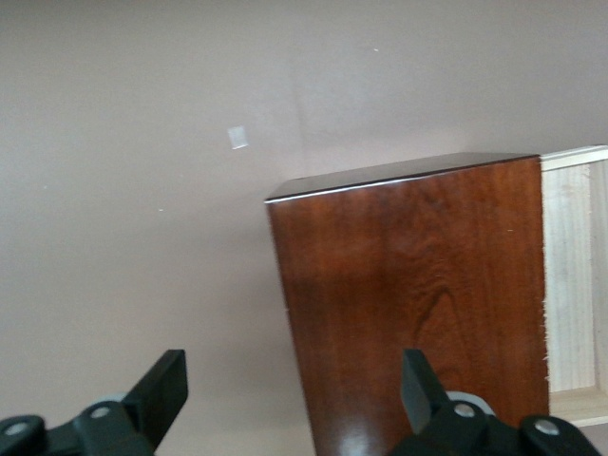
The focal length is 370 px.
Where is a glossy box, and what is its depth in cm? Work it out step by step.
Pixel: (417, 285)
Edges: (289, 325), (545, 285)
Apparent span = sqrt((545 - 289)^2 + (325 - 285)^2) = 259 px
True span ≈ 25.4 cm
Depth = focal length * true span / apparent span = 370 * 25.4 / 259 = 36.3 cm
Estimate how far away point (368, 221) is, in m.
0.348
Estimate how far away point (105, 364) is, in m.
0.629
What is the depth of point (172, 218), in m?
0.568
